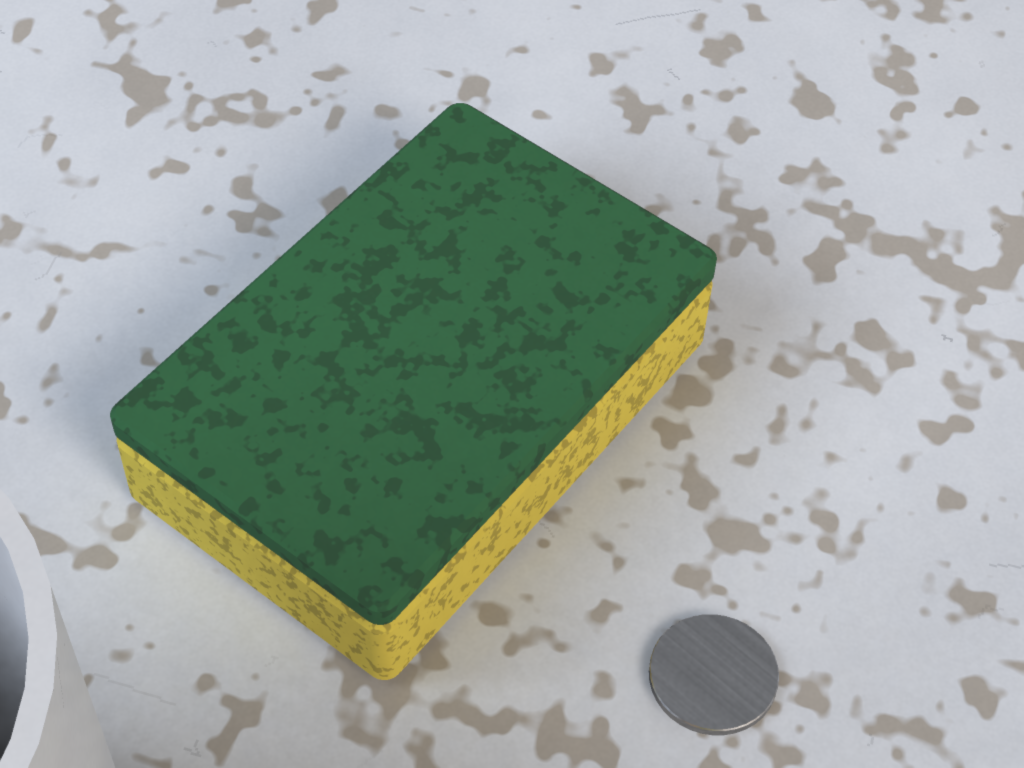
Prompt: how long is the thing, the sponge
Response: 9.2 centimeters

Prompt: Find the true width of the sponge.
Response: 6.2 centimeters

Prompt: Tell me the width of the coin in the real world.
Response: 2.1 centimeters

Prompt: Measure how far the coin at pixel (x=713, y=674) and the sponge at pixel (x=415, y=383) are from each other.
Response: 6.7 centimeters

Prompt: Distance of the sponge from the lens?
Response: 30.8 centimeters

